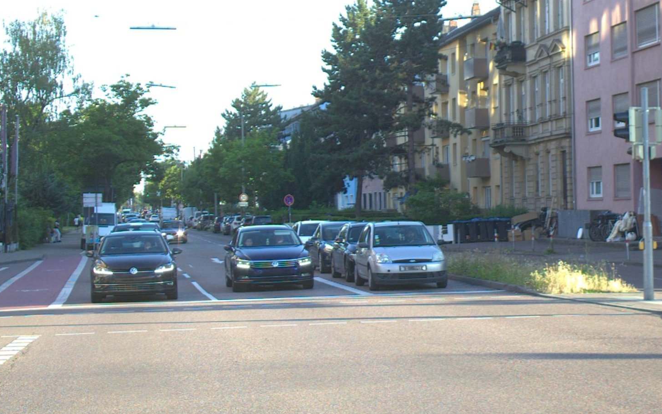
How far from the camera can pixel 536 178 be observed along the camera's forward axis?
7855 cm

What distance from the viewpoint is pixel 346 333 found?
17.1 metres

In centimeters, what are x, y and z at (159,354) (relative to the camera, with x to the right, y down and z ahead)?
(-165, 141, 1511)

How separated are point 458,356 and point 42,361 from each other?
3.87m

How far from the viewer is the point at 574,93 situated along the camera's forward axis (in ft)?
232

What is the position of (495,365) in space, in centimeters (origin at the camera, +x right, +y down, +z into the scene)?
(139, 133, 1316)

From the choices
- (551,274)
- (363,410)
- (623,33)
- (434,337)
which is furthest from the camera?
(623,33)

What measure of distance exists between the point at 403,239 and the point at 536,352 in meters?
18.7

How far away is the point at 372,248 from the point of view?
3308 cm

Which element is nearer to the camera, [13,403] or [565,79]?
[13,403]

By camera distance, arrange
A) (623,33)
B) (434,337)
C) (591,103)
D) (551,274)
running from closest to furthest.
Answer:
(434,337) → (551,274) → (623,33) → (591,103)

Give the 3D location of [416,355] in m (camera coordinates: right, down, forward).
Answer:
(0.78, 1.35, 14.32)

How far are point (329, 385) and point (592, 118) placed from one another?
58327 mm

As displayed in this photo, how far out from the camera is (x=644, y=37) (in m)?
61.1

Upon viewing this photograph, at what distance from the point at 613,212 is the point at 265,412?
2051 inches

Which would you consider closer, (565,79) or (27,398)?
(27,398)

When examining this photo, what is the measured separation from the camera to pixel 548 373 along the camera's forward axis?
12587 mm

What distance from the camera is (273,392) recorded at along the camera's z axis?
1155 cm

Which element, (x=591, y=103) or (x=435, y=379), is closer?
(x=435, y=379)

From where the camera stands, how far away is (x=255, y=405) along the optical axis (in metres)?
10.9

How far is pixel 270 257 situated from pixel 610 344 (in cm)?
1962

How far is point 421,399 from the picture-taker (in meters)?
11.2

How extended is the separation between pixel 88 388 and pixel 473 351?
3.86 meters
